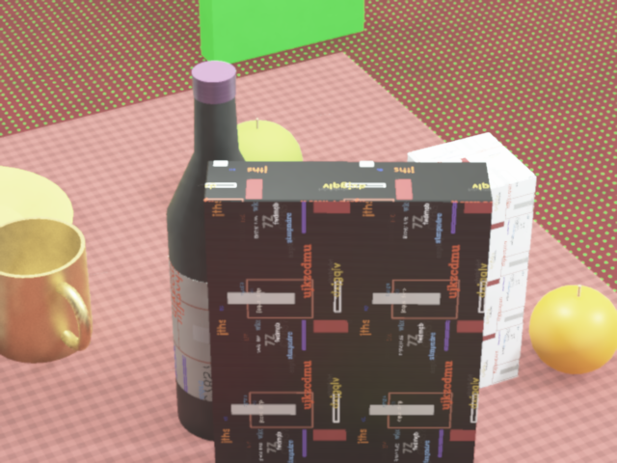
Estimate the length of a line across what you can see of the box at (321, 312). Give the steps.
Physical size ≈ 18.6 cm
Edges: (208, 312), (484, 312)
Size in the image = 484 − 208 = 276 px
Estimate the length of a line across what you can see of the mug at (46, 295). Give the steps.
Physical size ≈ 11.9 cm
Edges: (46, 217), (46, 362)
Size in the image = 362 − 217 = 145 px
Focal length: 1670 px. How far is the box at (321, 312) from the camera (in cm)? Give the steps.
Depth = focal length × physical size / size in the image = 1670 × 18.6 / 276 = 112.5 cm
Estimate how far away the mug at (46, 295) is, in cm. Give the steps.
Depth = focal length × physical size / size in the image = 1670 × 11.9 / 145 = 137.1 cm
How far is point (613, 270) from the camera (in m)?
2.774
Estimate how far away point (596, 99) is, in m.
3.242
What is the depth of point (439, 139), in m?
1.647
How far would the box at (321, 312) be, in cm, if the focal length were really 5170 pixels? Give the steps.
Depth = focal length × physical size / size in the image = 5170 × 18.6 / 276 = 348.4 cm
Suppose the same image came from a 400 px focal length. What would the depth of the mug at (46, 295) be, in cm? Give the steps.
Depth = focal length × physical size / size in the image = 400 × 11.9 / 145 = 32.8 cm
